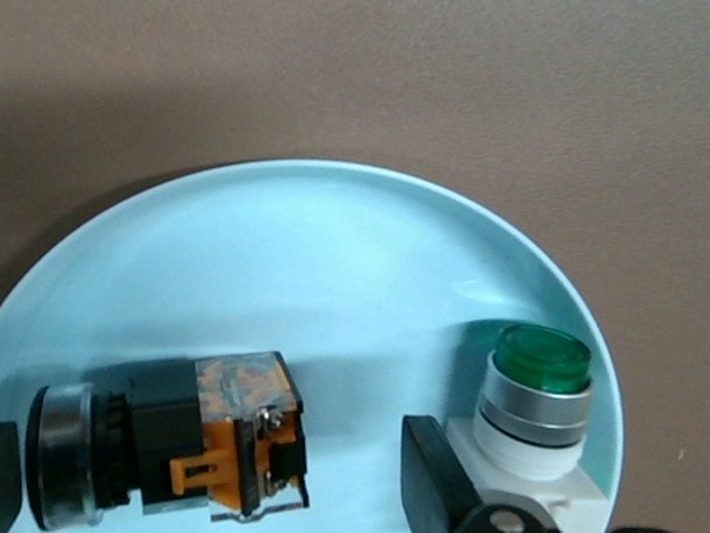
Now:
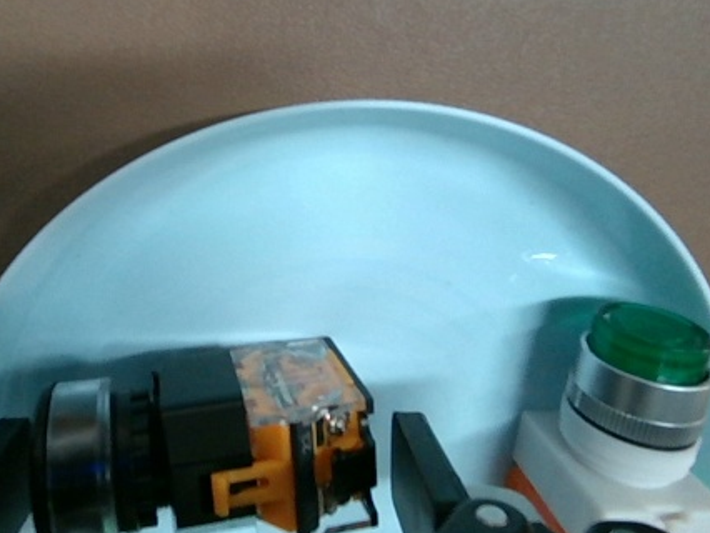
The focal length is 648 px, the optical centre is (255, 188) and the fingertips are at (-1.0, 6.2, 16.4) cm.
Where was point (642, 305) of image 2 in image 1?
[537, 326]
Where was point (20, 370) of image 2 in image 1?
[22, 375]
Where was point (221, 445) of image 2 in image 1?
[179, 437]
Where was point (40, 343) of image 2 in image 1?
[39, 354]
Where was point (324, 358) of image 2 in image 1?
[271, 369]
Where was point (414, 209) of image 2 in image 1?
[350, 245]
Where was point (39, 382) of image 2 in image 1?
[37, 384]
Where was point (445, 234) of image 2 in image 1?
[376, 266]
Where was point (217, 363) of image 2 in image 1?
[182, 372]
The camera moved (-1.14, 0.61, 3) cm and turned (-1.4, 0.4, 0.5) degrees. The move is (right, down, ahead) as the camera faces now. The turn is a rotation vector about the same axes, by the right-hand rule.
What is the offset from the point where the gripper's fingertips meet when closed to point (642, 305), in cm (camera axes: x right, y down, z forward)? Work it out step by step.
Same point in image 1: (537, 326)
Lens distortion: small
With the camera's turn undone = (537, 326) rotated by (1.4, -0.4, -0.5) degrees = (531, 307)
Disparity in x = 531 - 642 = -111 px
Pixels from centre = 531 - 255 = 276 px
Depth = (focal length * move right - pixels from centre * move ahead) / disparity = (648 * (-1.14) - 276 * 3) / (-111) = (-738.72 - 828) / (-111) = -1566.72 / (-111) = 14.1 cm
Right of the camera = (x - centre x) * depth / focal length = (642 - 255) * 14.1 / 648 = 8.4 cm
Down from the camera = (y - centre y) * depth / focal length = (305 - 188) * 14.1 / 648 = 2.5 cm
From the fingertips = (right, down, depth) - fingertips = (8.4, 2.5, 14.1) - (-1.0, 6.2, 16.4) = (9.4, -3.7, -2.3) cm
Would the fingertips close on that exact spot? no
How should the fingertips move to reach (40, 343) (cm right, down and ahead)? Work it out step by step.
Same point in image 1: (39, 354)
Lens distortion: small
With the camera's turn undone = (39, 354) rotated by (1.4, -0.4, -0.5) degrees = (37, 339)
Disparity in y = 339 - 343 = -4 px, too small to triangulate
Estimated depth ~ 14.6 cm
Right of the camera = (x - centre x) * depth / focal length = (40 - 255) * 14.6 / 648 = -4.8 cm
Down from the camera = (y - centre y) * depth / focal length = (343 - 188) * 14.6 / 648 = 3.5 cm
From the fingertips = (right, down, depth) - fingertips = (-4.8, 3.5, 14.6) - (-1.0, 6.2, 16.4) = (-3.8, -2.7, -1.8) cm
Would the fingertips close on that exact spot? no
